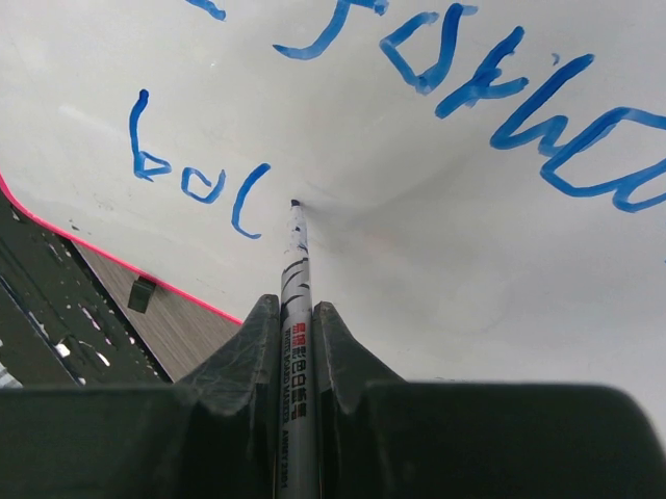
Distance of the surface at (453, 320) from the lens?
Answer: 8 in
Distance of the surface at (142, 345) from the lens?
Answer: 13 in
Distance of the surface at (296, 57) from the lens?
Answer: 5 in
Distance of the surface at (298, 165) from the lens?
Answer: 7 in
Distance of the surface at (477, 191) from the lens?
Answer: 6 in
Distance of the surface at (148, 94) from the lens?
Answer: 7 in
